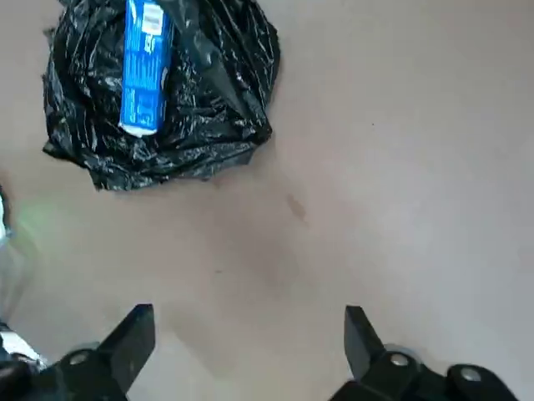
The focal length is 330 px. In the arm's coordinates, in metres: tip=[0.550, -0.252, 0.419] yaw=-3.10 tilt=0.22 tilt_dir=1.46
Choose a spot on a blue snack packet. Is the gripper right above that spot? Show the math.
Blue snack packet: at (148, 27)
Going straight down, the gripper lands at: (276, 150)
Error right in the picture ≈ -0.174 m
Error up in the picture ≈ 0.181 m
Picture right, in the arm's axes = (cos(yaw), sin(yaw)) = (cos(-3.10), sin(-3.10)) = (-0.999, -0.042)
Picture up, in the arm's axes = (-sin(yaw), cos(yaw)) = (0.042, -0.999)
Move = error right × picture right + error up × picture up = -0.174 × (-0.999, -0.042) + 0.181 × (0.042, -0.999) = (0.181, -0.174) m
Target = tip + move = (0.550, -0.252) + (0.181, -0.174) = (0.731, -0.426) m
Distance to move = √(0.181² + (-0.174)²) = 0.251 m
Lined up (within 0.02 m)? 0.251 ≥ 0.02, so no
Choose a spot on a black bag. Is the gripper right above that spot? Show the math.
Black bag: at (198, 124)
Going straight down, the gripper lands at: (276, 150)
Error right in the picture ≈ -0.127 m
Error up in the picture ≈ 0.045 m
Picture right, in the arm's axes = (cos(yaw), sin(yaw)) = (cos(-3.10), sin(-3.10)) = (-0.999, -0.042)
Picture up, in the arm's axes = (-sin(yaw), cos(yaw)) = (0.042, -0.999)
Move = error right × picture right + error up × picture up = -0.127 × (-0.999, -0.042) + 0.045 × (0.042, -0.999) = (0.129, -0.040) m
Target = tip + move = (0.550, -0.252) + (0.129, -0.040) = (0.679, -0.292) m
Distance to move = √(0.129² + (-0.040)²) = 0.135 m
Lined up (within 0.02 m)? 0.135 ≥ 0.02, so no
